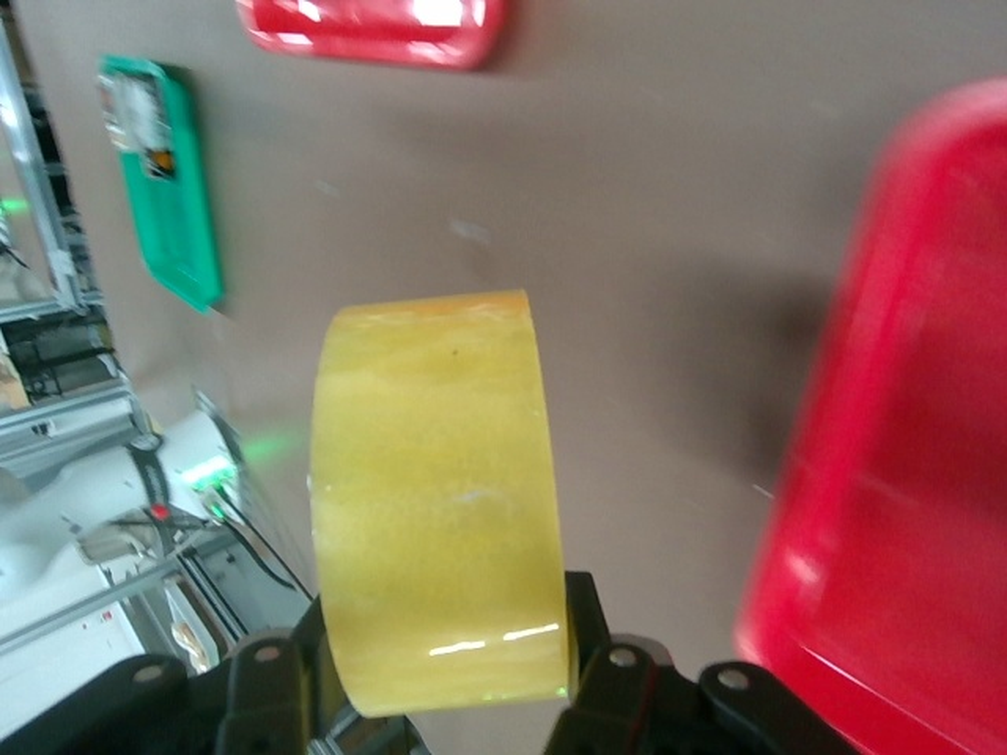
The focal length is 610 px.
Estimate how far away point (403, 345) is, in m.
0.143
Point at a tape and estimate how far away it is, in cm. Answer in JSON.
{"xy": [438, 551], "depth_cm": 12.2}
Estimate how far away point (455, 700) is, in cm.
12.9
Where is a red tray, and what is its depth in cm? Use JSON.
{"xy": [875, 612], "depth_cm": 32.5}
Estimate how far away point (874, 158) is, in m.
0.264
